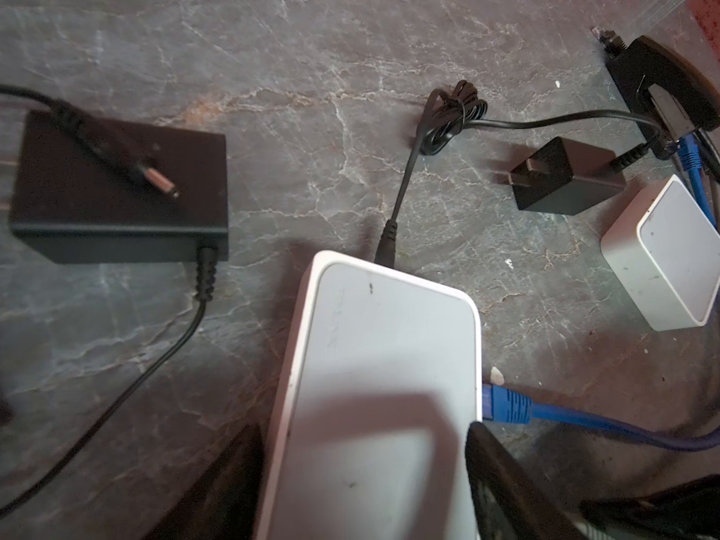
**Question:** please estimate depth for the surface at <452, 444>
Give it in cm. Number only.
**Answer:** 10.0

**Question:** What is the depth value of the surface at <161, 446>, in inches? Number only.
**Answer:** 3.6

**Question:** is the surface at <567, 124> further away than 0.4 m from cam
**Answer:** no

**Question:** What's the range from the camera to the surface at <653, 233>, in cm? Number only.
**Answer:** 19.0

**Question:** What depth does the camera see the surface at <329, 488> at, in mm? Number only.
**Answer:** 83

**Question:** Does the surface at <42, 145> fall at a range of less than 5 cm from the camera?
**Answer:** no

